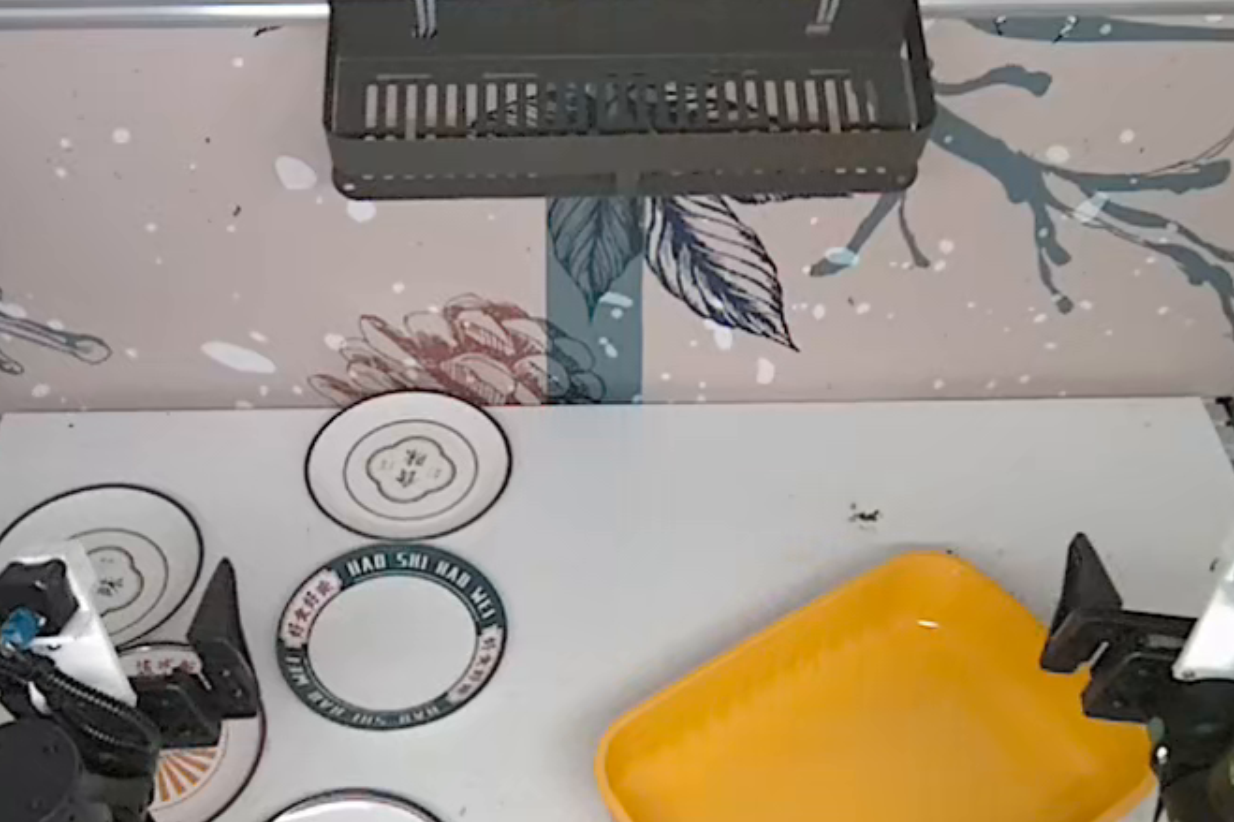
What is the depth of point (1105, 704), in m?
0.739
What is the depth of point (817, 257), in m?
1.163
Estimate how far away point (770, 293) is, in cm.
118.8
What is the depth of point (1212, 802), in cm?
63.9
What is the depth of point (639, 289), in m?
1.179
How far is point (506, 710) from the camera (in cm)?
104.2
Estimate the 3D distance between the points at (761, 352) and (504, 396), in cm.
23.6
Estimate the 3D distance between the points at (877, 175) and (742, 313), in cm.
27.9
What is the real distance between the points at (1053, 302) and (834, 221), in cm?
22.4
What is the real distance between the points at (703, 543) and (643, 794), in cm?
24.6
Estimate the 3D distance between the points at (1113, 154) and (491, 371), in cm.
54.3
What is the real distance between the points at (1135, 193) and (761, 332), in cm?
32.1
